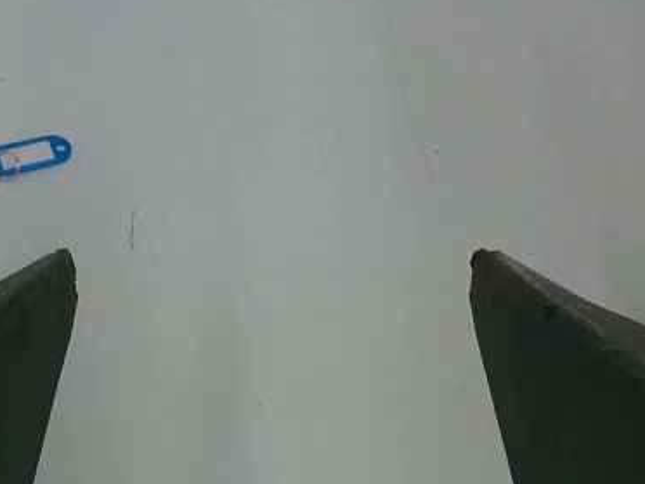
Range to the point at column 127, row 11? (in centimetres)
47.1 centimetres
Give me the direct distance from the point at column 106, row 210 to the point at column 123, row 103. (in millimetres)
82 millimetres
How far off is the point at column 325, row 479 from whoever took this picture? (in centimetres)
35.9 centimetres
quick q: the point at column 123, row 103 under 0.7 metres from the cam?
yep
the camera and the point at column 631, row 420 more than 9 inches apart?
nope
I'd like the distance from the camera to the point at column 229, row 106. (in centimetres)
45.6 centimetres
